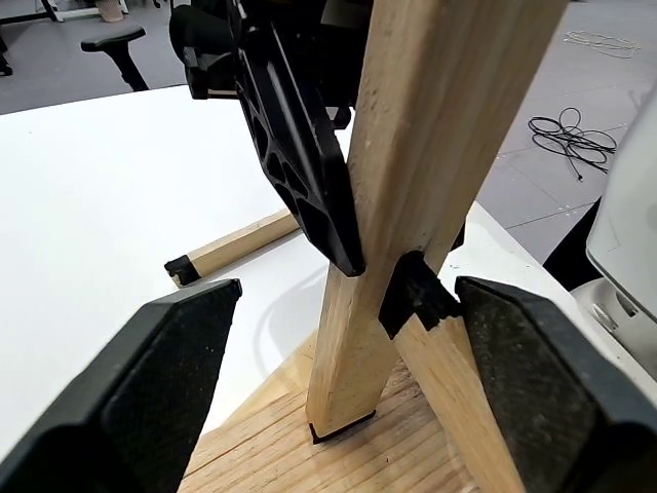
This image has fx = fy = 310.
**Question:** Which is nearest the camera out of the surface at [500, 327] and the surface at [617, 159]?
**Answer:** The surface at [500, 327].

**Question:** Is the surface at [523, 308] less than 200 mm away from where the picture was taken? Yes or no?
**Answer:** Yes.

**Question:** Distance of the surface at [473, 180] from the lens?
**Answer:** 90 mm.

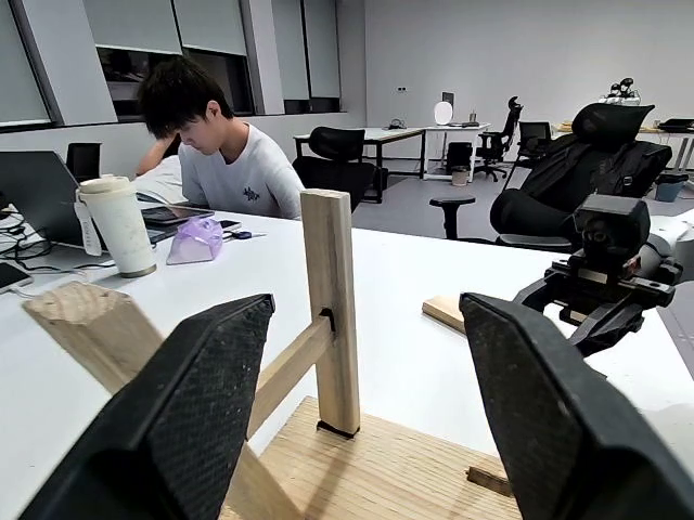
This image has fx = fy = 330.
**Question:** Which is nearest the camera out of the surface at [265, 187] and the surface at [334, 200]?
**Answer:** The surface at [334, 200].

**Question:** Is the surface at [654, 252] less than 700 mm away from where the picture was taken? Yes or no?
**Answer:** Yes.

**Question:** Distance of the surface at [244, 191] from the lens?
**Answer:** 1017 mm.

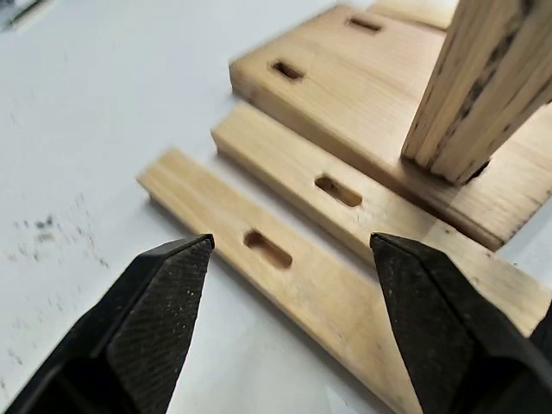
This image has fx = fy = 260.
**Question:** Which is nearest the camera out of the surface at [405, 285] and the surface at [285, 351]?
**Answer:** The surface at [405, 285].

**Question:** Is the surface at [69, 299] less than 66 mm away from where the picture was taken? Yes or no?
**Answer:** No.

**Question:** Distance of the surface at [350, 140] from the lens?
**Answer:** 168 mm.

